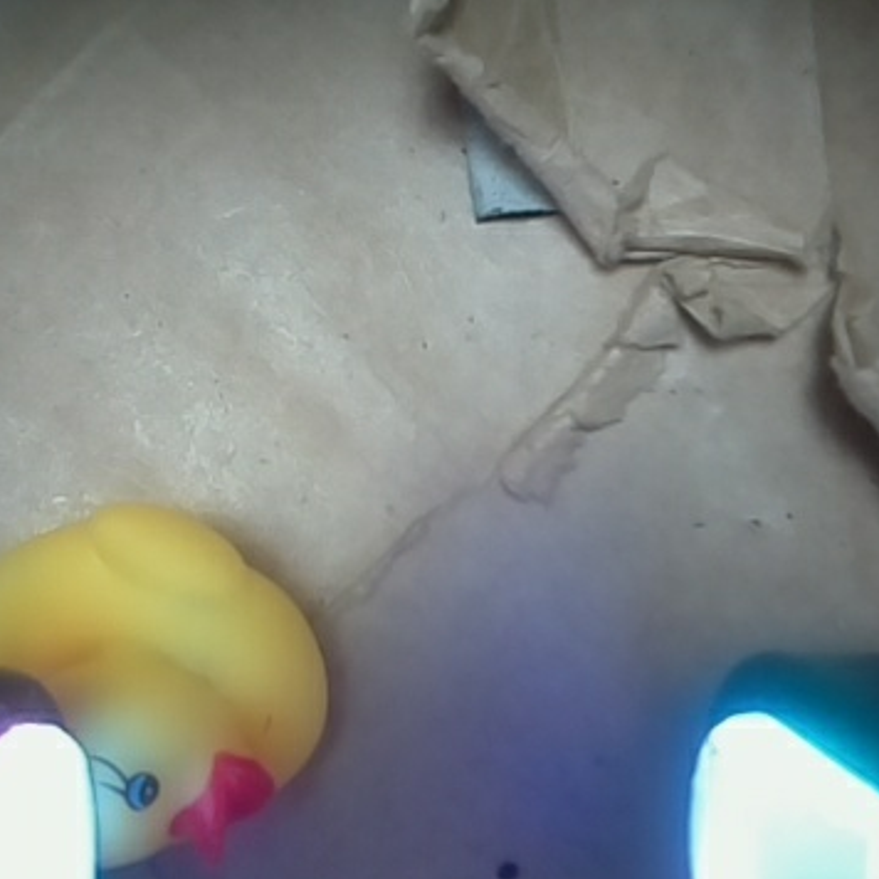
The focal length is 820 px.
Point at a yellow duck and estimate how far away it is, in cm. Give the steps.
Position in the image: (179, 665)
Edges: (35, 539), (260, 808)
Apparent span = sqrt((260 - 35)**2 + (808 - 539)**2) = 351 px
Actual span ~ 3.4 cm
Distance from the camera = focal length * actual span / apparent span = 820 * 3.4 / 351 = 7.9 cm
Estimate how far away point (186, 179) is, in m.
0.090
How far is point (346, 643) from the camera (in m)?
0.085
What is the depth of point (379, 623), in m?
0.085
